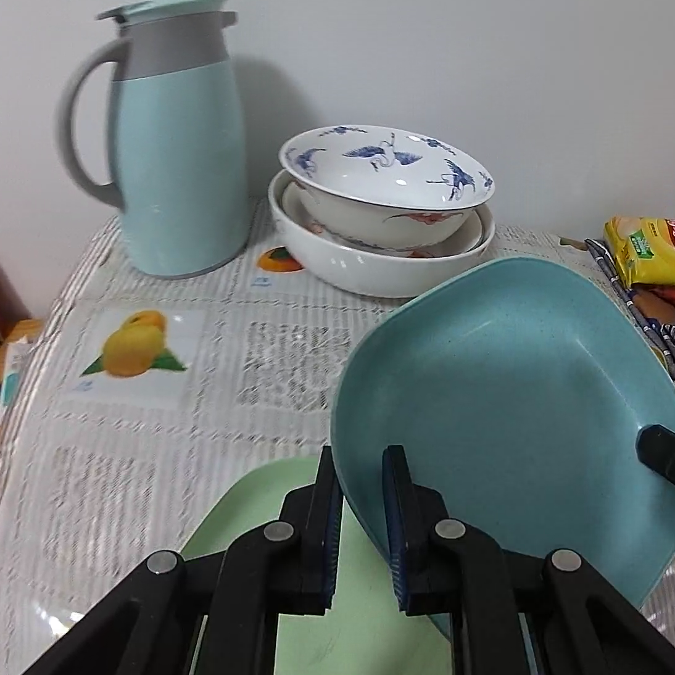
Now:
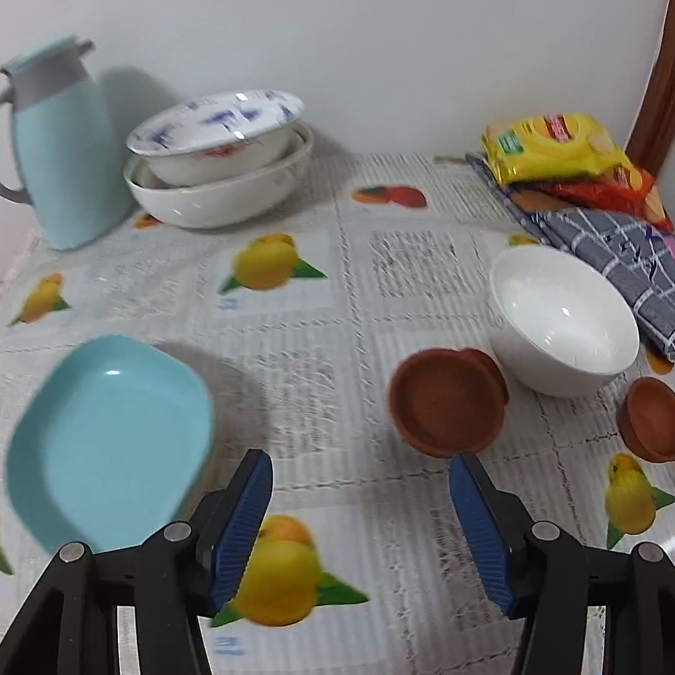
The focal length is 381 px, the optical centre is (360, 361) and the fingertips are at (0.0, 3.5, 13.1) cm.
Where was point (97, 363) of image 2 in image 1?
[274, 486]
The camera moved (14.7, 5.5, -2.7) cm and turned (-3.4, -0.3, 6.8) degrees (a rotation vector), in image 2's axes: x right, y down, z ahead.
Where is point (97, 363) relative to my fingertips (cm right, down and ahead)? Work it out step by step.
In image 1: (274, 486)
Lens distortion: too large to triangulate
Depth: about 21.6 cm
Right of the camera: about -18.1 cm
Down from the camera: about 0.1 cm
From the fingertips = (right, down, depth) - fingertips = (-18.1, 0.1, 21.6) - (0.0, 3.5, 13.1) = (-18.1, -3.4, 8.5) cm
Is that point where the fingertips would close? no
